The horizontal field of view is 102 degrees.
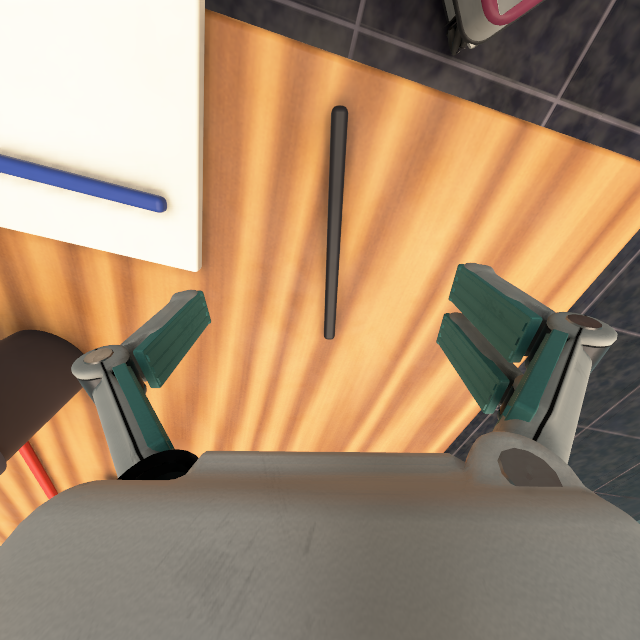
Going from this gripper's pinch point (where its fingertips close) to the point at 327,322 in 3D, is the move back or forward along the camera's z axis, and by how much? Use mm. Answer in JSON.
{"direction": "forward", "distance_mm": 111}

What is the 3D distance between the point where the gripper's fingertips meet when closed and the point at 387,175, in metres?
0.122

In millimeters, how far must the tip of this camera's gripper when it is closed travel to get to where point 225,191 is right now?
133

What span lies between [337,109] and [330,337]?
173 millimetres

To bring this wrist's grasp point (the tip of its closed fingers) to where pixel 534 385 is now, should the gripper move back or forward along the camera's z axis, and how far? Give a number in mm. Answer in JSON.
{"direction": "back", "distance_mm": 76}

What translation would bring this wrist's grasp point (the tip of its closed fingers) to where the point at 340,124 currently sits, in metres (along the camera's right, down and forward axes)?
(0.010, -0.117, 0.033)

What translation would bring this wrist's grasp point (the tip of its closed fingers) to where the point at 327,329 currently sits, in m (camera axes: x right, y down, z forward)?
(0.004, 0.016, 0.115)

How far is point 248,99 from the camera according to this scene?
0.166m

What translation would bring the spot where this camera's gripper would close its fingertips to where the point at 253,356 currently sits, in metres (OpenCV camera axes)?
(-0.075, 0.046, 0.148)

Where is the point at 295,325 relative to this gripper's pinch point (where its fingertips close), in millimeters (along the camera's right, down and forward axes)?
(-27, 13, 126)

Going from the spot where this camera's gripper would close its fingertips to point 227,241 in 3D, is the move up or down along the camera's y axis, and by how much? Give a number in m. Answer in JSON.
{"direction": "up", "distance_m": 0.058}

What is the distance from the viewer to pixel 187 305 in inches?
4.47

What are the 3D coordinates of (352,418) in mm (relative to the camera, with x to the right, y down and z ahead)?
(42, 126, 329)

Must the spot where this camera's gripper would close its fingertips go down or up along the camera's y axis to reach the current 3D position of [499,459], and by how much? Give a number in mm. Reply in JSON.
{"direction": "down", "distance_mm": 29}

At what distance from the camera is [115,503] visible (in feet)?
0.109

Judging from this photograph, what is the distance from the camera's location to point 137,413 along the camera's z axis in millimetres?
65

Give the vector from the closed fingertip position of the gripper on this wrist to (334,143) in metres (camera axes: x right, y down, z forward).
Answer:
(0.007, -0.109, 0.038)

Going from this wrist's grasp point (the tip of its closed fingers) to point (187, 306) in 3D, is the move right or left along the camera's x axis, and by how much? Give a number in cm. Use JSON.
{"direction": "left", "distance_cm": 6.1}
